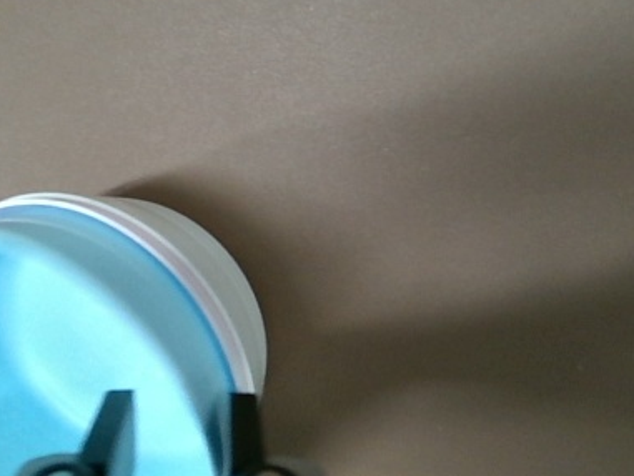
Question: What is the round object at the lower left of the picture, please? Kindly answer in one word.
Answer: Container

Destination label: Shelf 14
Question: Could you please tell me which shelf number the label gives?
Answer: The label gives shelf number 14.

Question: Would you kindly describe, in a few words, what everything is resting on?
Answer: A plain brown surface

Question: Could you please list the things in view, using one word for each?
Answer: container, gripper, surface

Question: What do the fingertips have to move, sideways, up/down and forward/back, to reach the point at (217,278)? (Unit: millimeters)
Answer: right: 9 / up: 33 / forward: 30

